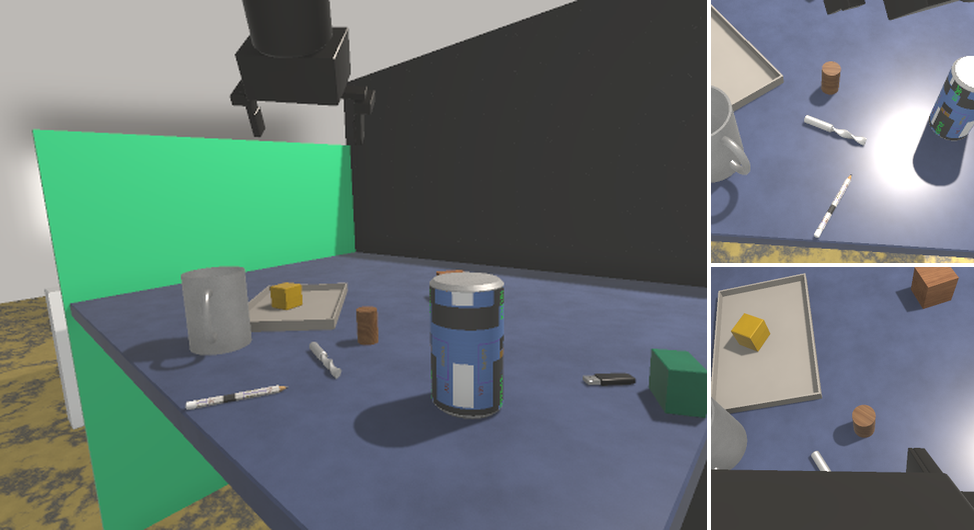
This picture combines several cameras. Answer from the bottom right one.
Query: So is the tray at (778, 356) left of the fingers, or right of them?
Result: Left.
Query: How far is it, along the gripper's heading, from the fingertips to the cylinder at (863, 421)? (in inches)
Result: Approximately 8.8 inches.
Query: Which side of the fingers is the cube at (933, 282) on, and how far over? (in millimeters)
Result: 185 millimeters right.
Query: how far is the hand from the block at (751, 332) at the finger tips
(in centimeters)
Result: Approximately 36.4 centimeters.
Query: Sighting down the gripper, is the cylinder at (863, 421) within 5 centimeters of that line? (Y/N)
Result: N.
